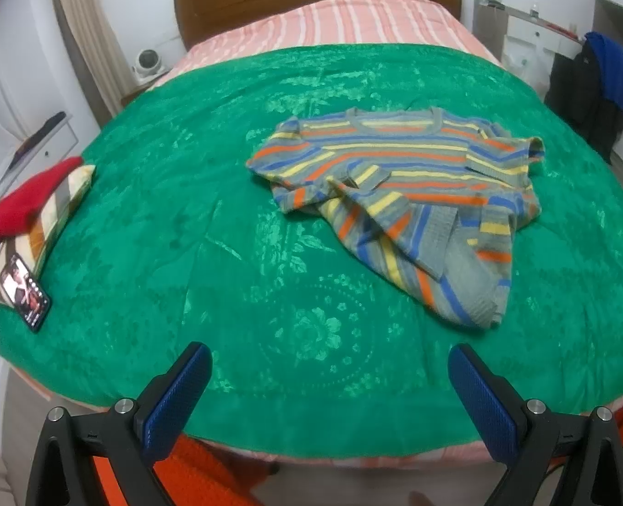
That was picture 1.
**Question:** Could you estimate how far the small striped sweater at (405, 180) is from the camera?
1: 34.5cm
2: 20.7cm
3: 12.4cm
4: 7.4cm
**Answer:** 1: 34.5cm

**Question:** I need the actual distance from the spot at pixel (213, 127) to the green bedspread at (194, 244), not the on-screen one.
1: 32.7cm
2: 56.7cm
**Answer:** 1: 32.7cm

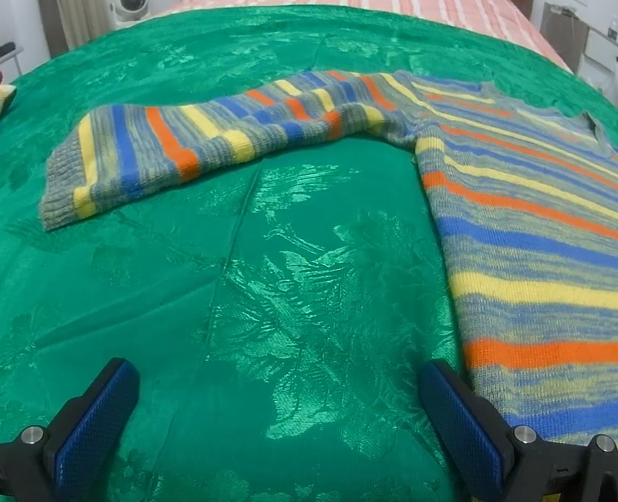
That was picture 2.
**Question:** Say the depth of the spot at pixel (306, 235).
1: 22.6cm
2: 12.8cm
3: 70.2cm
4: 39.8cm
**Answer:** 2: 12.8cm

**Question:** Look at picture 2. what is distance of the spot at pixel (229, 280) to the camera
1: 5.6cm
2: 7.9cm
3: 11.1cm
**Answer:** 3: 11.1cm

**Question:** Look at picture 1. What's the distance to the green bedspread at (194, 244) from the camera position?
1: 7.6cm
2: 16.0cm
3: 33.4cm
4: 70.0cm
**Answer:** 3: 33.4cm

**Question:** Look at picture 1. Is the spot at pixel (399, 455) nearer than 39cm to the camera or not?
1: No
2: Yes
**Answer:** 2: Yes

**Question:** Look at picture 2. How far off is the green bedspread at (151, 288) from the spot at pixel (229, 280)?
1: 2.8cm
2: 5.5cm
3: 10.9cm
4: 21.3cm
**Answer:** 1: 2.8cm

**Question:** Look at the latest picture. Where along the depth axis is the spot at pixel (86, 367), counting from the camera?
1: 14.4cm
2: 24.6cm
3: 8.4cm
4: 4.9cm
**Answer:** 3: 8.4cm

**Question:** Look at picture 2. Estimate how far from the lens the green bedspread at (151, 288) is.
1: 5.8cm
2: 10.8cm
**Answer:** 2: 10.8cm

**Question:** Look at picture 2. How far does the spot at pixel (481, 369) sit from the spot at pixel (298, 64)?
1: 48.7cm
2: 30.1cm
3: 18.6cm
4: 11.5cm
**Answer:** 2: 30.1cm

